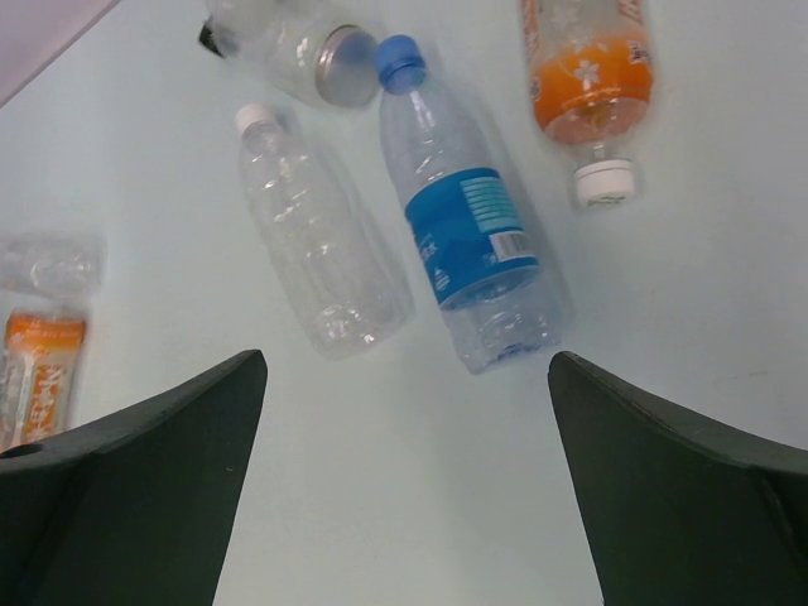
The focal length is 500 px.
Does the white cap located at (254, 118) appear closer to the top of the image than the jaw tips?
Yes.
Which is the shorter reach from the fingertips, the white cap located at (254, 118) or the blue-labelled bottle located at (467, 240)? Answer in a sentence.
Comparing the white cap located at (254, 118) with the blue-labelled bottle located at (467, 240), the fingertips are nearer to the blue-labelled bottle.
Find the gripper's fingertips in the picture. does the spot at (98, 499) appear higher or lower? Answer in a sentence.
The spot at (98, 499) is lower in the picture.
